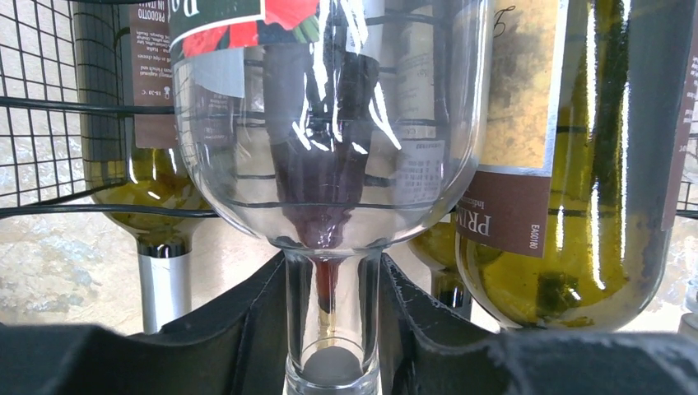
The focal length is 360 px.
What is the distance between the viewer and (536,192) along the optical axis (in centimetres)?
11.3

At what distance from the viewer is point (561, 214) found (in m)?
0.111

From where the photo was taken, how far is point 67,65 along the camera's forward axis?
9.02 inches

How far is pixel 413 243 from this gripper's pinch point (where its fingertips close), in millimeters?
100

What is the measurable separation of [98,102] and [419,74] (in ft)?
0.544

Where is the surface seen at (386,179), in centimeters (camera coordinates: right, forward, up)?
(0.8, 9.0, 0.5)

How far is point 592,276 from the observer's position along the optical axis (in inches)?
4.60

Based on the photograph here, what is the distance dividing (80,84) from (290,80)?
156 millimetres

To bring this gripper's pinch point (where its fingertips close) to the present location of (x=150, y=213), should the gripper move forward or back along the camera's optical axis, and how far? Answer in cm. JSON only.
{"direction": "forward", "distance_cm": 3.8}

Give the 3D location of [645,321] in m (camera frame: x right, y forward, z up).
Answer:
(0.288, 0.346, -0.120)

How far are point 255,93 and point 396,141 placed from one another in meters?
0.035

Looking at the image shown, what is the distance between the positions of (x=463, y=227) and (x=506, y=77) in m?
0.057

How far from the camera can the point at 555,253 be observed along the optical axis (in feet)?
0.378

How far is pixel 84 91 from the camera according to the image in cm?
17.3

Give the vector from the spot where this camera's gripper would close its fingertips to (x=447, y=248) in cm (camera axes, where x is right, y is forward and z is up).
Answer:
(6.5, 7.2, -0.6)

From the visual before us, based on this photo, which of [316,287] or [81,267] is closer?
[316,287]

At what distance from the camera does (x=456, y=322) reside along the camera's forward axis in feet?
0.250

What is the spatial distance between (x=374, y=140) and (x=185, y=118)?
0.051m

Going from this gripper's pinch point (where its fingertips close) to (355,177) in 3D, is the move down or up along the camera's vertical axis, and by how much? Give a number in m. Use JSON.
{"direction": "up", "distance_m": 0.030}

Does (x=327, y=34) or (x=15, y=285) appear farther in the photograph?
(x=15, y=285)

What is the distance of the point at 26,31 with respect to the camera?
0.733 feet

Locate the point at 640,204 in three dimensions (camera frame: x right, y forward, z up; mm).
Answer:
(89, 108, -2)

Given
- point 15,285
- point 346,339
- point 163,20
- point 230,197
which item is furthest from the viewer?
point 15,285

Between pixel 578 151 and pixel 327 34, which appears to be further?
pixel 578 151

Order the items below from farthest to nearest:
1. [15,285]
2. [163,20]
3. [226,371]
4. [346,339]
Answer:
1. [15,285]
2. [163,20]
3. [346,339]
4. [226,371]

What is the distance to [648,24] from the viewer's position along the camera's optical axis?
97 millimetres

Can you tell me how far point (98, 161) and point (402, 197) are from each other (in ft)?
0.550
